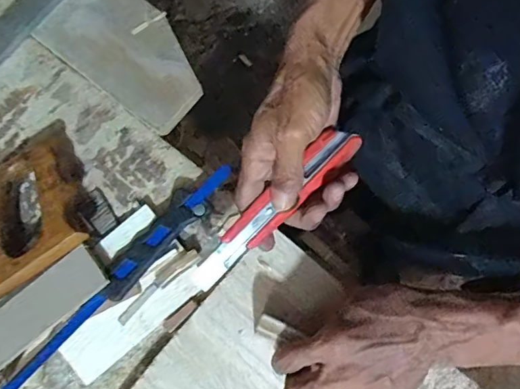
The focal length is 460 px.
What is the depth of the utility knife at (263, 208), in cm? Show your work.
Edge pixels: (196, 288), (353, 133)
True span across the line of sight ≈ 17.5 cm
Span in pixels = √((353 − 196)² + (288 − 133)²) = 221 px
Depth = focal length × true span ÷ span in pixels = 460 × 17.5 ÷ 221 = 36.4 cm
